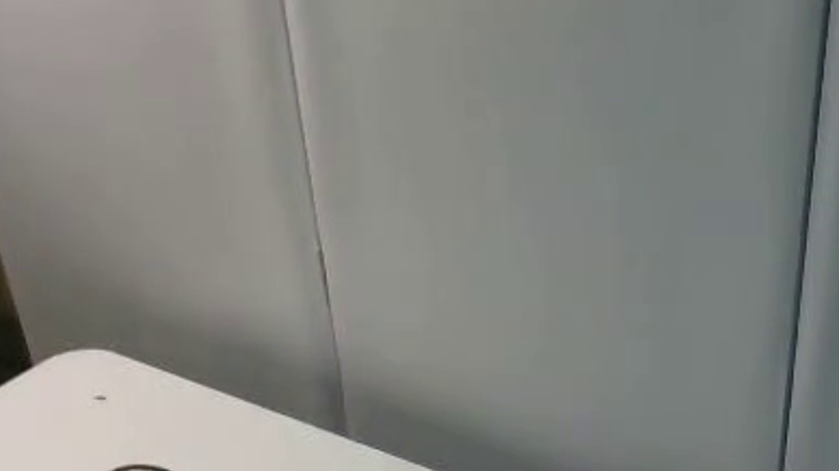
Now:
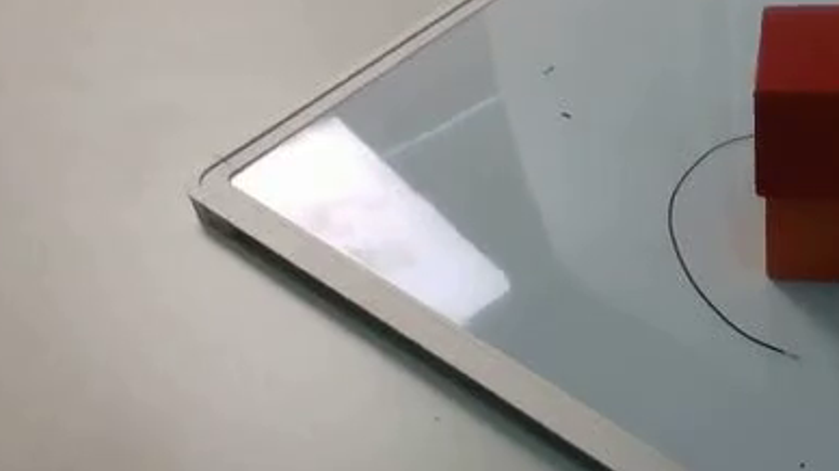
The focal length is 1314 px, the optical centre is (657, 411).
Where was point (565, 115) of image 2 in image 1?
out of view
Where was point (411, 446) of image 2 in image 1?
out of view
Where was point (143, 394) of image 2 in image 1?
out of view
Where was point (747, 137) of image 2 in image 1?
out of view
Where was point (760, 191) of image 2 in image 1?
out of view
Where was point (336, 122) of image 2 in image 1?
out of view
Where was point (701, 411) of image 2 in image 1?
out of view
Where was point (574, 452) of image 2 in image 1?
out of view
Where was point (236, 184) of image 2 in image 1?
out of view
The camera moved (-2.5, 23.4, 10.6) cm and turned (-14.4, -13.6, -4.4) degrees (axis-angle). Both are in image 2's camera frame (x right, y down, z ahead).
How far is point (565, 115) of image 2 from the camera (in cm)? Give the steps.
Same point in image 1: out of view, so can't triangulate
Estimated depth ≈ 61.4 cm
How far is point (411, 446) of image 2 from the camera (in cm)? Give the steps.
Same point in image 1: out of view, so can't triangulate
Estimated depth ≈ 50.1 cm
